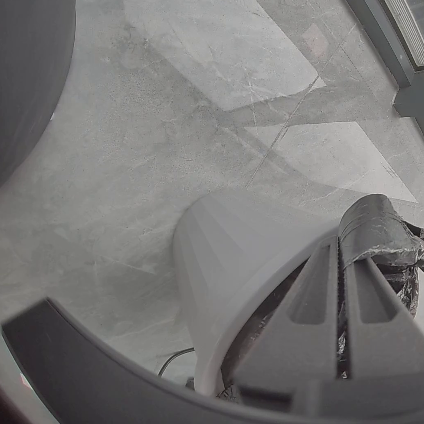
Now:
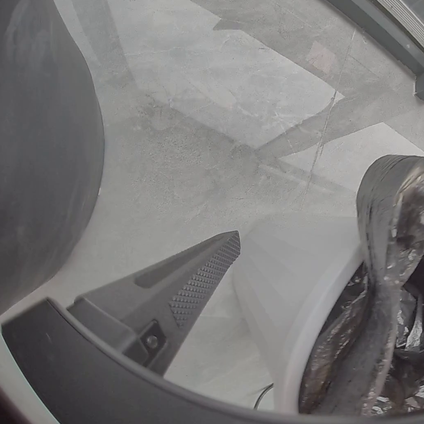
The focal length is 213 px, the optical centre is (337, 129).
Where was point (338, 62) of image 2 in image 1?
[327, 51]
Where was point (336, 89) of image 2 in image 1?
[317, 76]
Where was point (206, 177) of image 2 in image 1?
[160, 129]
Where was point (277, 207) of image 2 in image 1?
[224, 178]
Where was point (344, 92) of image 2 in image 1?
[325, 82]
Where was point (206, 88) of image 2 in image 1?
[186, 38]
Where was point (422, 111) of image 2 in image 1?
[394, 123]
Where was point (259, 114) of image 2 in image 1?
[232, 79]
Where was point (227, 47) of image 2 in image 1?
[220, 2]
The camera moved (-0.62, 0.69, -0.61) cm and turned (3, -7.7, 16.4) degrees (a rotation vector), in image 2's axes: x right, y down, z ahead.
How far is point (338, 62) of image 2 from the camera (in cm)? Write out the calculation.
Same point in image 1: (327, 51)
Lens distortion: small
Without the rotation = (327, 51) rotated by (-3, 7.7, -16.4) degrees = (336, 65)
Disparity in y = 65 - 62 = 3 px, too small to triangulate
Estimated depth: about 47.2 cm
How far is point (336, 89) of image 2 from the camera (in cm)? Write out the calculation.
Same point in image 1: (317, 76)
Lens distortion: small
Without the rotation = (317, 76) rotated by (-3, 7.7, -16.4) degrees = (333, 92)
Disparity in x = 333 - 336 = -3 px, too small to triangulate
Estimated depth: about 44.9 cm
